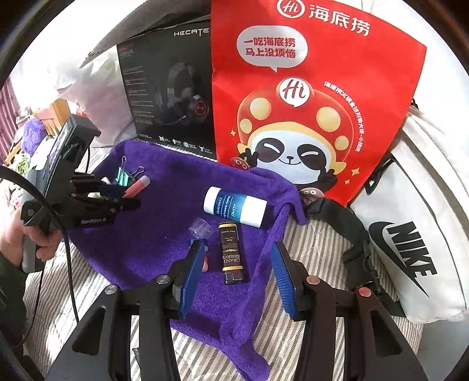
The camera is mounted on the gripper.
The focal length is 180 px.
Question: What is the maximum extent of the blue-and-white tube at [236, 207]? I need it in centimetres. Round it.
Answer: 7 cm.

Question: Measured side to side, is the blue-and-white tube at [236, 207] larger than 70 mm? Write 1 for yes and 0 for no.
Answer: 0

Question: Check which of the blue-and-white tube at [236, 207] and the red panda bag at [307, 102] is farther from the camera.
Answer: The blue-and-white tube.

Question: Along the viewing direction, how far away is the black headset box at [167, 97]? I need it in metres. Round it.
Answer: 0.24 m.

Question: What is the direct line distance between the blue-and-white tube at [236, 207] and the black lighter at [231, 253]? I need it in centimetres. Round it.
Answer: 6 cm.

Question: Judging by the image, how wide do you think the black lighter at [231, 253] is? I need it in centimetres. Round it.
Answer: 2 cm.

